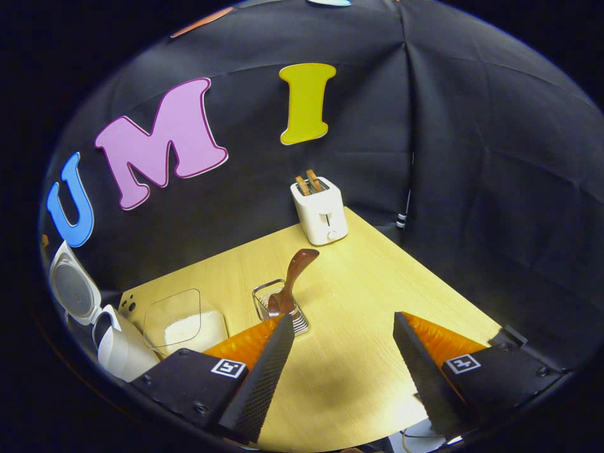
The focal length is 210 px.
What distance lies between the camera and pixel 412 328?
9.9 centimetres

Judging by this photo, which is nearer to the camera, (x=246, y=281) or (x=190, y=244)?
(x=246, y=281)

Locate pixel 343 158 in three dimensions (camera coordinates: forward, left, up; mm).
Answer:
(646, -136, 266)

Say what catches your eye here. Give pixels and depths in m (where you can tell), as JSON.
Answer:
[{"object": "wooden spoon", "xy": [295, 274], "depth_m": 0.307}, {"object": "wooden table", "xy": [358, 277], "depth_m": 0.455}, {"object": "rice cooker", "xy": [114, 346]}, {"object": "wire chopstick holder", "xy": [265, 299]}, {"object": "white toaster", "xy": [321, 210], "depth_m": 0.530}]

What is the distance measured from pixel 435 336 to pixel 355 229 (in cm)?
55.8

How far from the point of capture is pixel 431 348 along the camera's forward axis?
2.86 inches

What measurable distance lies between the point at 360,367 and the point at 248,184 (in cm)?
59.0

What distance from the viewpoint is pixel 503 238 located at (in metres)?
0.36

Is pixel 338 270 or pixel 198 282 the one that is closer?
pixel 338 270

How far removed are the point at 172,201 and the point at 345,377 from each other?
63.3 centimetres

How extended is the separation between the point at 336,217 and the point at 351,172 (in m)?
0.24

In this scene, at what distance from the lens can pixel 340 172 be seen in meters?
0.68

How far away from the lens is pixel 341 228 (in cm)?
57.7

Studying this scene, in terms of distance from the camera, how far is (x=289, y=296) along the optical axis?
0.33 meters

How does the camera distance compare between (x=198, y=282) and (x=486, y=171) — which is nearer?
(x=486, y=171)

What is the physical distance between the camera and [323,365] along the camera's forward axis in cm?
28.4

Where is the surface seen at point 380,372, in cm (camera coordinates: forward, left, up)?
(23.9, -12.1, -28.5)

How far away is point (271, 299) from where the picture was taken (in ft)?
1.19
